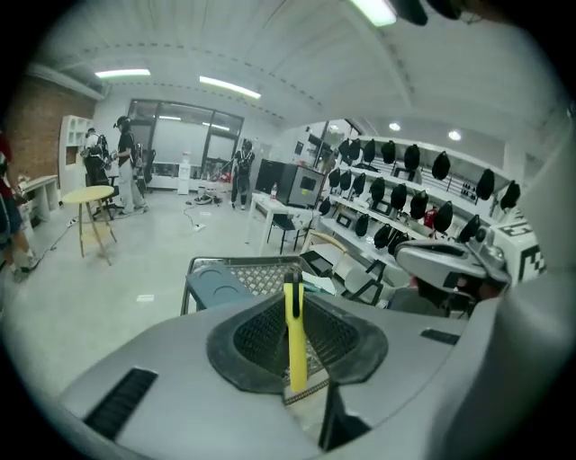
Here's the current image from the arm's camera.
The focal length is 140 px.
Check if the point at <377, 169> is closer to camera than the point at <205, 114>.
yes
Check if the point at <293, 216> is closer to camera than the point at <337, 129>.
yes
Check if the point at <315, 172> is closer to camera than the point at <269, 245>.
yes
what depth is the point at <283, 251> at
A rough figure will do.
2.0 m
